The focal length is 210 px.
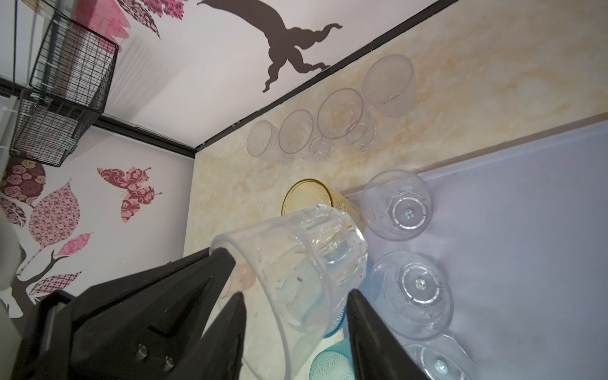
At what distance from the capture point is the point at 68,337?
0.333 ft

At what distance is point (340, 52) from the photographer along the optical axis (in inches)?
19.38

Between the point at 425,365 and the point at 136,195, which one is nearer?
the point at 425,365

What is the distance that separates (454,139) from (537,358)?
25.0 cm

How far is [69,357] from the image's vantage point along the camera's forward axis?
0.094m

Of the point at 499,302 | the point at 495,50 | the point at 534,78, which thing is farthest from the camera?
the point at 495,50

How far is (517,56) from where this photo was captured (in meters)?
0.289

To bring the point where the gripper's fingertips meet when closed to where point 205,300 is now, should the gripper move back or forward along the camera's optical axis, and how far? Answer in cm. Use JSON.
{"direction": "forward", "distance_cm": 4.6}

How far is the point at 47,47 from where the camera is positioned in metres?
0.424

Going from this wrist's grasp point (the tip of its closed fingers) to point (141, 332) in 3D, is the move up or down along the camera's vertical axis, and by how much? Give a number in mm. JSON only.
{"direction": "down", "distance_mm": 23}

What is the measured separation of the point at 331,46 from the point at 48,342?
22.02 inches

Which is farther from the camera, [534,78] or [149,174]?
[149,174]

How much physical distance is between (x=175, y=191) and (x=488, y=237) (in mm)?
901

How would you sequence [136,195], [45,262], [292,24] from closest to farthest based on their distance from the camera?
[292,24] → [45,262] → [136,195]

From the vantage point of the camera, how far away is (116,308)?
11.1 cm

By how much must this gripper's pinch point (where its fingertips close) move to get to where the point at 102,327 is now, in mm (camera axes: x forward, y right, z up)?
(9, -93, -17)

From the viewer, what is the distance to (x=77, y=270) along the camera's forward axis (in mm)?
585

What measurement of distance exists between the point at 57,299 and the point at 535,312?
42.5 cm

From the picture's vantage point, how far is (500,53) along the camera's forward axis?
11.84 inches

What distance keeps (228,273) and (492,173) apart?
0.335 meters

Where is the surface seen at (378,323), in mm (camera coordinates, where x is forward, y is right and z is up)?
(72, 28, -45)

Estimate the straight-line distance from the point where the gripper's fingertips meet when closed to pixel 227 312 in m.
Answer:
0.029

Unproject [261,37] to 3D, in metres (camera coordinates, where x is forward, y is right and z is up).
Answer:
(0.471, -0.076, 0.296)

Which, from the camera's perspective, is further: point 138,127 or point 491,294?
point 138,127

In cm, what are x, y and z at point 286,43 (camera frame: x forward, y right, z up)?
(48.2, -1.9, 29.0)

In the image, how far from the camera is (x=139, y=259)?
69.8 centimetres
